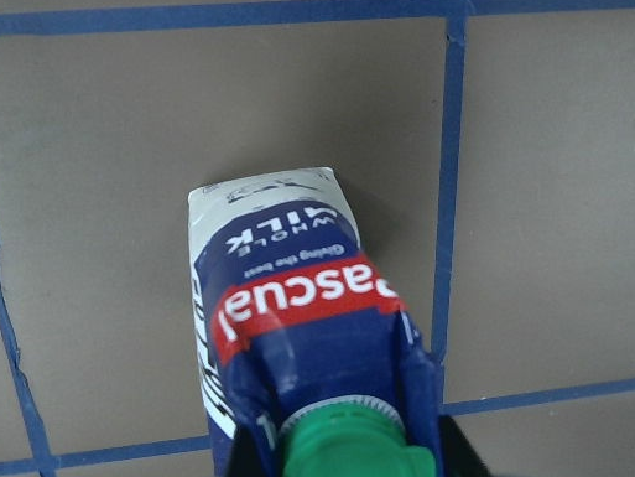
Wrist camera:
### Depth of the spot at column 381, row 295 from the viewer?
14.0cm

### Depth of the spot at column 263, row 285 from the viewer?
14.5cm

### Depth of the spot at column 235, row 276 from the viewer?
15.4cm

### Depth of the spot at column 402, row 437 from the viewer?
13.1cm

